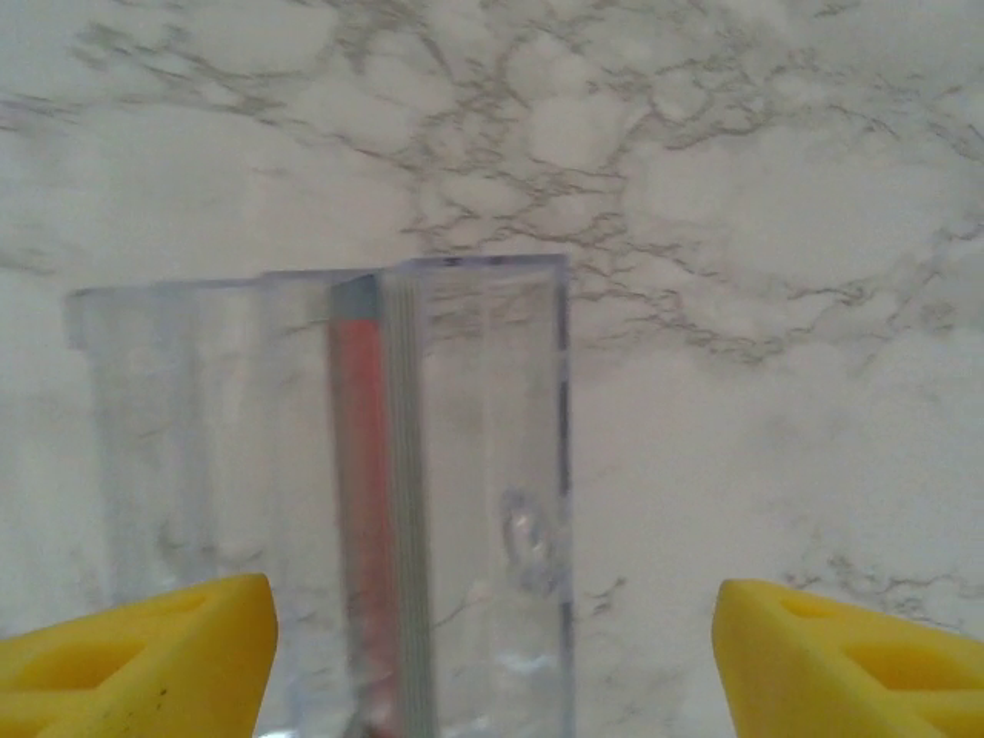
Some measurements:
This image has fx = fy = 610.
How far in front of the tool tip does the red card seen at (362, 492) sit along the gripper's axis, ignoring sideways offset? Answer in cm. 8.4 cm
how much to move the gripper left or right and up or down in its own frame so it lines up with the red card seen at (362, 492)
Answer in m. 0.041 m left / 0.039 m down
